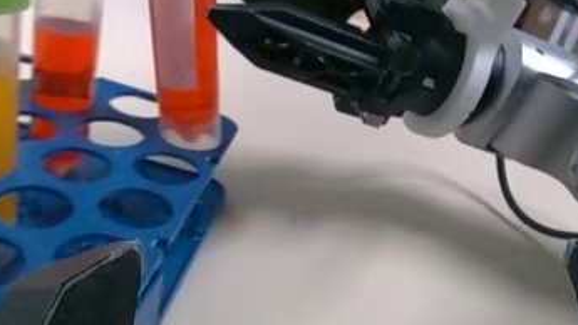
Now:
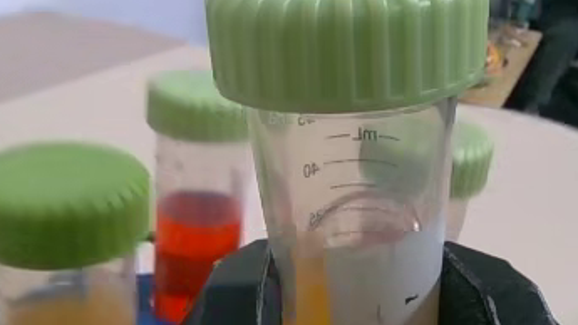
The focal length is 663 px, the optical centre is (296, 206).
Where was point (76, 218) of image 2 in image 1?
out of view
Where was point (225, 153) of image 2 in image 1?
out of view
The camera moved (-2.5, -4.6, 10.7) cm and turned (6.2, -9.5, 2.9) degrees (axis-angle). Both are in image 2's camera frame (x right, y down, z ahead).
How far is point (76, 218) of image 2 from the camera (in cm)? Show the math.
Same point in image 1: out of view, so can't triangulate
Depth ~ 12.5 cm
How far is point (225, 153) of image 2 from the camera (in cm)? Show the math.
Same point in image 1: out of view, so can't triangulate
Depth ~ 19.4 cm
